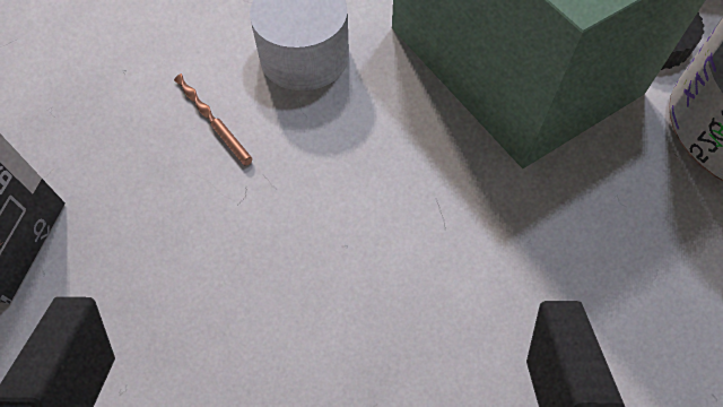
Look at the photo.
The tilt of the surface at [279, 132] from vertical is 90°.
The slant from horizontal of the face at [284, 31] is 0°.
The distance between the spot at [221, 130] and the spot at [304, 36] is 5.3 centimetres.
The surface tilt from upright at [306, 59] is 0°.
